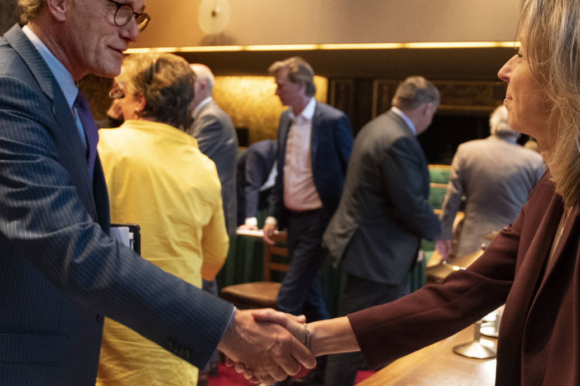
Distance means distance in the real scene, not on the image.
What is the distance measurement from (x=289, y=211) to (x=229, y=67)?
27.2 ft

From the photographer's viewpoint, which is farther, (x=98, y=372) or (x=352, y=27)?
(x=352, y=27)

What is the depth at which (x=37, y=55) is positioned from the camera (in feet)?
5.02

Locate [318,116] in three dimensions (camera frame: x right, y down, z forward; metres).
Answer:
(0.17, -0.46, 4.61)

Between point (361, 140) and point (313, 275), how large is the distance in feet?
3.39

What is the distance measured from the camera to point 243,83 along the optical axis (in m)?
14.2

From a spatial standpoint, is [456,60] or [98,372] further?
[456,60]

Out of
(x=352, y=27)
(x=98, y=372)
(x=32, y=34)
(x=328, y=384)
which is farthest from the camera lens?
(x=352, y=27)

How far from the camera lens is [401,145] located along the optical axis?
371cm

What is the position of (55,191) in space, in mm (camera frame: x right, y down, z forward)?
(-411, -4, 1401)

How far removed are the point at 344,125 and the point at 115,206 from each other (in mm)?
2389

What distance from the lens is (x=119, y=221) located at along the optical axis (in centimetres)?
245

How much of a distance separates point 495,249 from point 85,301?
2.55ft

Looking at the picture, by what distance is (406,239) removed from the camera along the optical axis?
152 inches

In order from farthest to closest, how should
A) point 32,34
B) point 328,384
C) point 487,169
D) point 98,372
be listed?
point 487,169 > point 328,384 > point 98,372 > point 32,34

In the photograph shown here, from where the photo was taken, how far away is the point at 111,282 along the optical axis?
4.65ft

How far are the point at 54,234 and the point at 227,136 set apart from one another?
123 inches

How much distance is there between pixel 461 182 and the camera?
4.42 m

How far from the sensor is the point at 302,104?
4.78m

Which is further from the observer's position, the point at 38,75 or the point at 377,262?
the point at 377,262

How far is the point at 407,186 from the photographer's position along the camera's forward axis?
3.72 metres

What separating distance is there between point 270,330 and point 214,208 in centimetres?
104

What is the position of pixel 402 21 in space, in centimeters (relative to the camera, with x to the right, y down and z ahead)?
(134, -205, 913)
